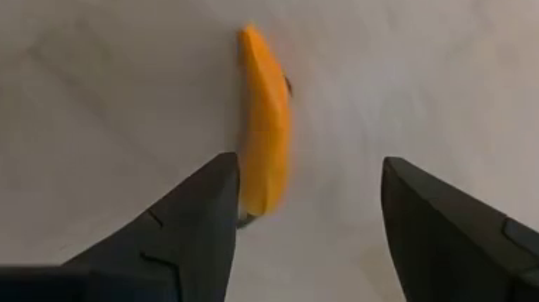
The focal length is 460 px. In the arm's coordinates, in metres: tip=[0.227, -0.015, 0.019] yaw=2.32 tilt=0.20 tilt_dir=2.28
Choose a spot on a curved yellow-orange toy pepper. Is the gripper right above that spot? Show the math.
Curved yellow-orange toy pepper: pixel (264, 153)
Going straight down, the gripper lands at: (293, 130)
Gap right in the image ≈ -0.008 m
Gap up in the image ≈ -0.007 m
Image right, in the arm's axes = (cos(yaw), sin(yaw)) = (cos(2.32), sin(2.32)) = (-0.681, 0.732)
Image up, in the arm's axes = (-sin(yaw), cos(yaw)) = (-0.732, -0.681)
Move = gap right × image right + gap up × image up = -0.008 × (-0.681, 0.732) + (-0.007) × (-0.732, -0.681) = (0.011, -0.001) m
New position = tip + move = (0.227, -0.015) + (0.011, -0.001) = (0.238, -0.016) m
Length of the move = √(0.011² + (-0.001)²) = 0.011 m
Lined up (within 0.02 m)? 0.011 < 0.02, so yes
